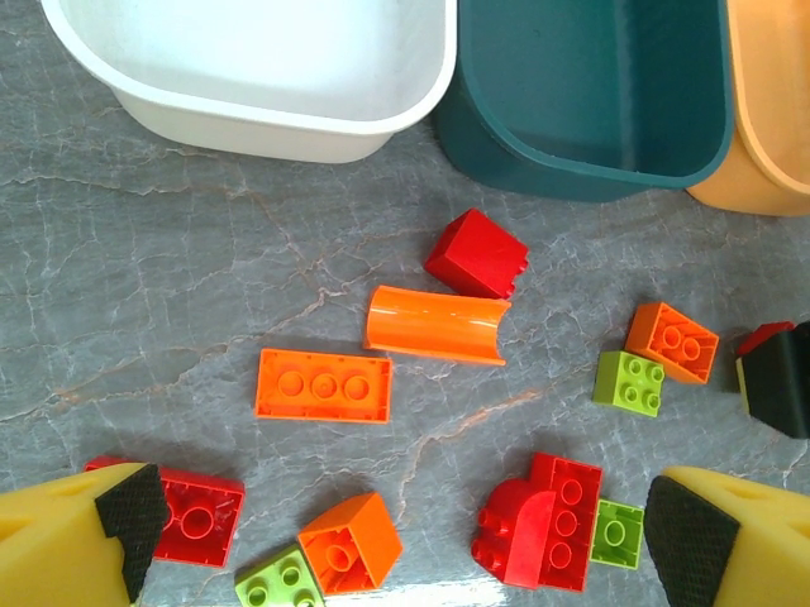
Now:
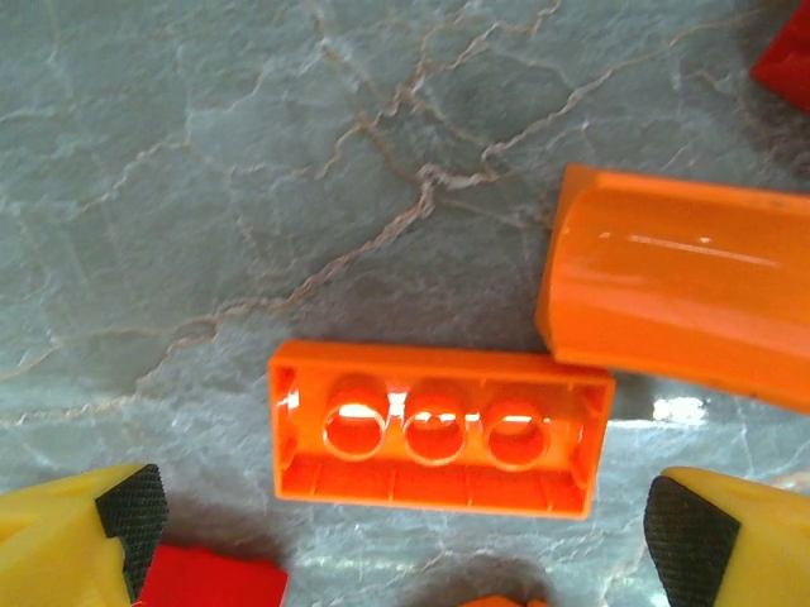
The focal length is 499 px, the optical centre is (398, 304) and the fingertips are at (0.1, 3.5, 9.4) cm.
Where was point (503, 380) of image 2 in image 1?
[351, 362]
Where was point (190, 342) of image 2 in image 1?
[212, 355]
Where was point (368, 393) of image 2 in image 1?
[297, 371]
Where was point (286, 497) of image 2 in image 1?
[260, 416]
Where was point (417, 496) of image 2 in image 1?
[316, 419]
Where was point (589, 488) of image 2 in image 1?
[387, 409]
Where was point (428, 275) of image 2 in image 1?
[321, 328]
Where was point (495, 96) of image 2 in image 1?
[346, 267]
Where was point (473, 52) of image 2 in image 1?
[338, 253]
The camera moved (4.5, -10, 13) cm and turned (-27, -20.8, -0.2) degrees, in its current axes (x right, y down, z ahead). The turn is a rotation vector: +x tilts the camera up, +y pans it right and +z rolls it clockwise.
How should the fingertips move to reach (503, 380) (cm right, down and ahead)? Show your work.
Match in image 1: (351, 362)
Lens distortion: small
With the camera's turn undone = (351, 362) rotated by (27, 20.8, 0.2) degrees = (542, 114)
Disparity in y = 114 - 380 = -266 px
Pixels from centre = 114 - 304 = -190 px
Depth = (focal length × move down - pixels from centre × move ahead) / disparity = (499 × (-10) - (-190) × 13) / (-266) = (-4990 - (-2470)) / (-266) = -2520 / (-266) = 9.5 cm
Right of the camera = (x - centre x) × depth / focal length = (503 - 398) × 9.5 / 499 = 2.0 cm
Down from the camera = (y - centre y) × depth / focal length = (380 - 304) × 9.5 / 499 = 1.4 cm
Offset = (right, down, depth) - fingertips = (2.0, 1.4, 9.5) - (0.1, 3.5, 9.4) = (1.9, -2.1, 0.1) cm
Would the fingertips close on that exact spot? maybe
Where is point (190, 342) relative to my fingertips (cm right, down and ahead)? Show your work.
Match in image 1: (212, 355)
Lens distortion: small
With the camera's turn undone = (212, 355) rotated by (27, 20.8, 0.2) degrees = (399, 112)
Disparity in y = 112 - 342 = -230 px
Pixels from centre = 112 - 304 = -192 px
Depth = (focal length × move down - pixels from centre × move ahead) / disparity = (499 × (-10) - (-192) × 13) / (-230) = (-4990 - (-2496)) / (-230) = -2494 / (-230) = 10.8 cm
Right of the camera = (x - centre x) × depth / focal length = (190 - 398) × 10.8 / 499 = -4.5 cm
Down from the camera = (y - centre y) × depth / focal length = (342 - 304) × 10.8 / 499 = 0.8 cm
Offset = (right, down, depth) - fingertips = (-4.5, 0.8, 10.8) - (0.1, 3.5, 9.4) = (-4.6, -2.7, 1.4) cm
Would the fingertips close on that exact spot? no
